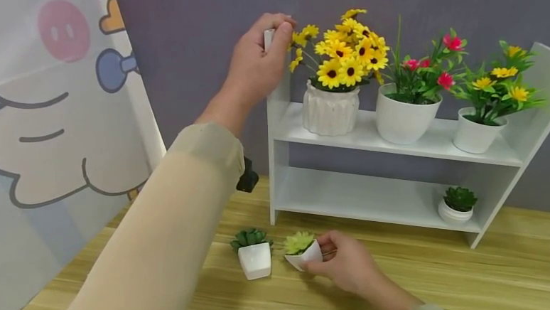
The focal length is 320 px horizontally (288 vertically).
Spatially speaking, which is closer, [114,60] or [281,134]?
[281,134]

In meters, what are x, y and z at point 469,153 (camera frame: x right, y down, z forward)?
(0.316, -0.004, 0.481)

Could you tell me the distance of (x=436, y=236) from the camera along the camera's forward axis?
0.603 m

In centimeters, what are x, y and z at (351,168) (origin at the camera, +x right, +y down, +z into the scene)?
(16.9, 3.3, 69.8)

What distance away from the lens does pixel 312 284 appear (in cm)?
52.4

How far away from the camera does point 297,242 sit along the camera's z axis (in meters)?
0.515

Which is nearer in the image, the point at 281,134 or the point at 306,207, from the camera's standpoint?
the point at 281,134

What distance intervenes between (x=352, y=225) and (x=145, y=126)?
485 millimetres

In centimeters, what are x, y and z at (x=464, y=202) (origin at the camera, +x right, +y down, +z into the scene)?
(35.0, 9.7, 54.3)

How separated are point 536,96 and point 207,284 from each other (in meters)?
0.589

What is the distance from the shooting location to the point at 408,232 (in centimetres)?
61.8

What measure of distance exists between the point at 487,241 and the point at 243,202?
1.717 ft

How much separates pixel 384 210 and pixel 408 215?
0.048m

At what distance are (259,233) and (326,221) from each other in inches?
6.80

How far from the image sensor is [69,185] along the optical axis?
565 millimetres

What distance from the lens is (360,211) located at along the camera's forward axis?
0.605 metres

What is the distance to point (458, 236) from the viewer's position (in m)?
0.600

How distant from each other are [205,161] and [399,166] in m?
0.471

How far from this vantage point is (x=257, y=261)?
523 mm

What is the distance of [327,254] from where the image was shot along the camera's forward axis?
1.771ft
